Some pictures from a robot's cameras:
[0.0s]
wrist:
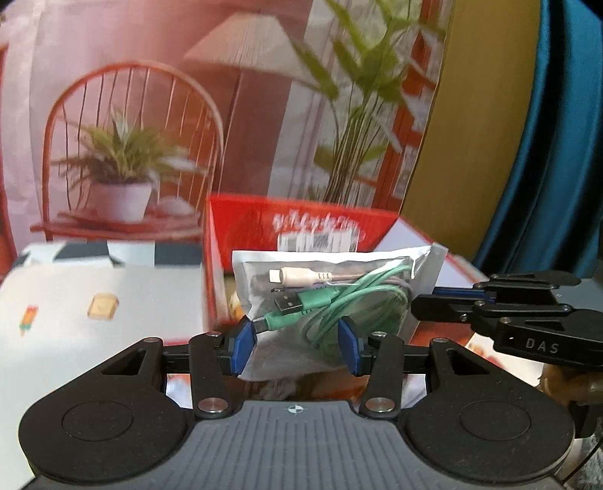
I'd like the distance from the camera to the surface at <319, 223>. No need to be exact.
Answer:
The distance between the lens and the surface at <319, 223> is 39 cm.
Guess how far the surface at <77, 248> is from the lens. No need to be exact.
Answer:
The z-distance from the camera to the surface at <77, 248> is 37 cm.
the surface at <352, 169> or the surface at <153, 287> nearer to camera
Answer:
Between the surface at <153, 287> and the surface at <352, 169>, the nearer to the camera turns out to be the surface at <153, 287>.
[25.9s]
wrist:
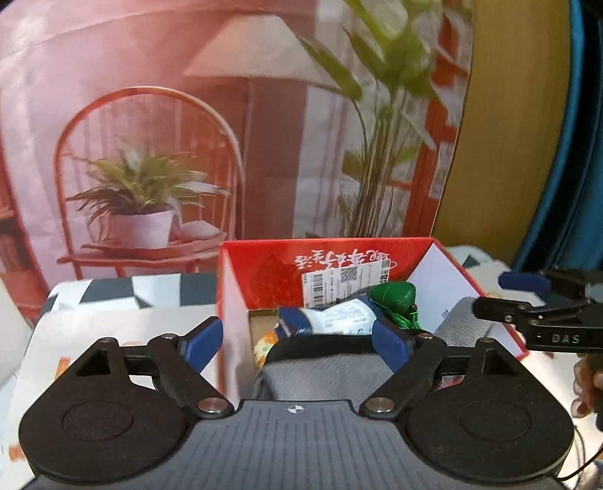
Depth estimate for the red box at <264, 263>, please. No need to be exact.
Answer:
The z-distance from the camera to the red box at <264, 263> is 33 cm.
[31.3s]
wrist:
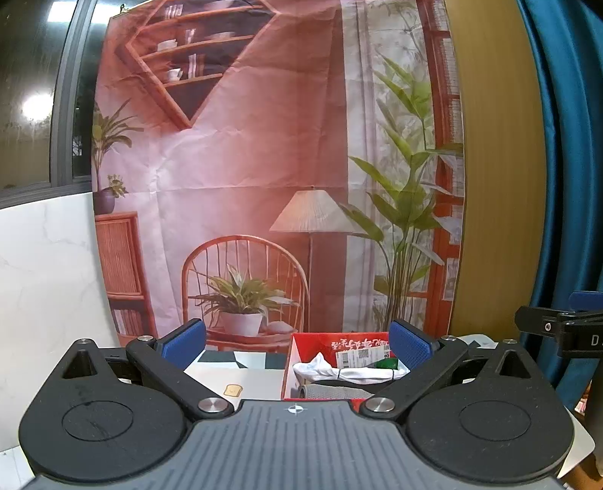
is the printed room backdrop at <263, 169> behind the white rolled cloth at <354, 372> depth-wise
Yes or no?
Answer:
yes
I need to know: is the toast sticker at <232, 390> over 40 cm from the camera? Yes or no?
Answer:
yes
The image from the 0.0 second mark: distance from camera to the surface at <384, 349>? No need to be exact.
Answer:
The surface at <384, 349> appears at a camera distance of 9 cm.
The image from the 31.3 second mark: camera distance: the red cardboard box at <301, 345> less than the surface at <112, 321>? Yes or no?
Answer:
yes
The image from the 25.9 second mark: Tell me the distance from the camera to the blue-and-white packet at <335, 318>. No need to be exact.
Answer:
The distance from the camera to the blue-and-white packet at <335, 318> is 30 cm.
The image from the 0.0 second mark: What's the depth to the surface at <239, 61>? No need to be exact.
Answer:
The range from the camera to the surface at <239, 61> is 44 cm.
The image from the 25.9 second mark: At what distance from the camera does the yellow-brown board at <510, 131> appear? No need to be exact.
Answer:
The yellow-brown board at <510, 131> has a depth from the camera of 52 cm.
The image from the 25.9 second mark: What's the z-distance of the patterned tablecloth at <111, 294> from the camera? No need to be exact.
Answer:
The camera sees the patterned tablecloth at <111, 294> at a depth of 38 cm.
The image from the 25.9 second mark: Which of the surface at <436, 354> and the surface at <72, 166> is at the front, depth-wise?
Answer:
Between the surface at <436, 354> and the surface at <72, 166>, the one more in the foreground is the surface at <436, 354>.
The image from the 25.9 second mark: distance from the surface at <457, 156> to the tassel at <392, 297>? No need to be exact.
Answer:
The estimated distance from the tassel at <392, 297> to the surface at <457, 156> is 46 cm.
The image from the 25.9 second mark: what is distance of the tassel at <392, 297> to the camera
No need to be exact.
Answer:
Looking through the camera, the tassel at <392, 297> is about 34 cm away.
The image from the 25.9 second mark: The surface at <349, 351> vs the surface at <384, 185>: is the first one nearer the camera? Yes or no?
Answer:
yes
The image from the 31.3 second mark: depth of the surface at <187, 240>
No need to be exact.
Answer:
The photo places the surface at <187, 240> at a depth of 78 cm.
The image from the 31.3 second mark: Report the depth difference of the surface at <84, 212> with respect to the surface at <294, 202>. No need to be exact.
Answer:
How much farther the surface at <84, 212> is than the surface at <294, 202> from the camera: 15 cm.
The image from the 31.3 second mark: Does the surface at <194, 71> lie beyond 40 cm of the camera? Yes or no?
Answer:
yes
